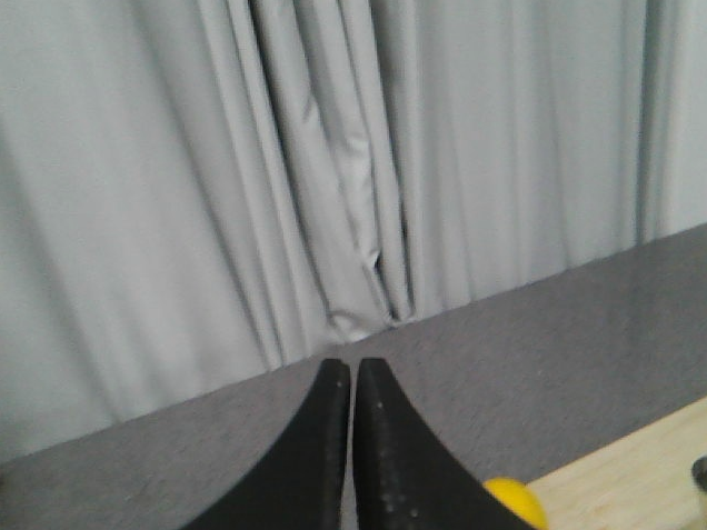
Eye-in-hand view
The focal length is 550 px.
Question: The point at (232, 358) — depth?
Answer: 0.737 m, roughly.

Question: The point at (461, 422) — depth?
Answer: 0.652 m, roughly.

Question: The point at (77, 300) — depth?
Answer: 0.644 m, roughly.

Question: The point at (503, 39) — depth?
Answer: 0.730 m, roughly.

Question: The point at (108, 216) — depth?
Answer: 0.620 m, roughly.

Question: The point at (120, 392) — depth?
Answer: 0.702 m, roughly.

